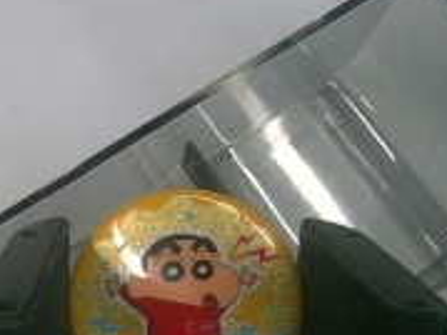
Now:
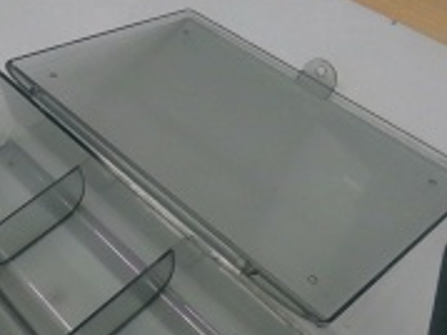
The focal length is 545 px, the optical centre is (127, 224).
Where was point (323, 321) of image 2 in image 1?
out of view
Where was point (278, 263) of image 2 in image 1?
out of view
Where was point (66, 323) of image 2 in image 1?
out of view
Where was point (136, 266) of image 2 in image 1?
out of view
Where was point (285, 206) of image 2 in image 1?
out of view
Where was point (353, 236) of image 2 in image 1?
out of view
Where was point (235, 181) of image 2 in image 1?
out of view
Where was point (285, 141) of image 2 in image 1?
out of view
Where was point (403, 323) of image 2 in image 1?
out of view
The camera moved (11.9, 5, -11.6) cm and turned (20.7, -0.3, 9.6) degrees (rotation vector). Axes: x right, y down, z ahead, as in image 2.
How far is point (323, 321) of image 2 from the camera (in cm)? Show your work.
Match in image 1: out of view, so can't triangulate
Depth by eye ≈ 20.8 cm
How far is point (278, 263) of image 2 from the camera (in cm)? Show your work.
Match in image 1: out of view, so can't triangulate
Depth by eye ≈ 22.7 cm
